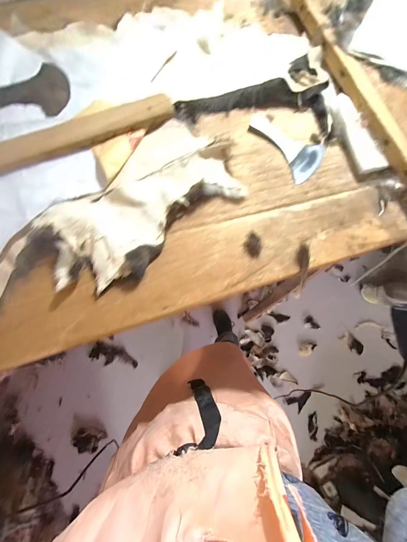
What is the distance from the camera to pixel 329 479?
97.9 cm

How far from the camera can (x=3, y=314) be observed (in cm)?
31.0

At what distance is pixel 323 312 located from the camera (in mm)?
1209

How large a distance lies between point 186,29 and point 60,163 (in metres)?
0.353

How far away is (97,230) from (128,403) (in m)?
1.022

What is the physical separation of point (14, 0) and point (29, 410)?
1.314m

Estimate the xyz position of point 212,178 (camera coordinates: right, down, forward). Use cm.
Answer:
(1.4, -14.6, 37.1)

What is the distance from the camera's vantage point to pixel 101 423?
1.017 m

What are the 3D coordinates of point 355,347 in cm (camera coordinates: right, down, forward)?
(75.6, 38.2, 116.9)

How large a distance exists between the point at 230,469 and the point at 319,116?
0.537m

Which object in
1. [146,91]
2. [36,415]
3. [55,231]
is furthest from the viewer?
[36,415]

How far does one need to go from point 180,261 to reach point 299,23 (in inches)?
21.65

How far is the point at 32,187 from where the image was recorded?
33.9 cm

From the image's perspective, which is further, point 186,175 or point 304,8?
point 304,8

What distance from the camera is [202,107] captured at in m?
0.410

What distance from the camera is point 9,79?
15.76 inches

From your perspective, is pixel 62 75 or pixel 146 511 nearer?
pixel 146 511

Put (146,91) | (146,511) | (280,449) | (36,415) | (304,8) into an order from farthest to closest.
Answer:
(36,415) > (304,8) > (146,91) > (280,449) > (146,511)

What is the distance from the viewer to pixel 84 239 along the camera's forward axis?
330 millimetres

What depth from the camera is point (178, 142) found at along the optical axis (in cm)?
37.8

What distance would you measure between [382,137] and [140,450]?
625 millimetres

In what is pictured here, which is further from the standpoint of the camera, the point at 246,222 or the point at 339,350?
the point at 339,350

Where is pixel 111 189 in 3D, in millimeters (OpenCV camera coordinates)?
(-136, -121, 349)
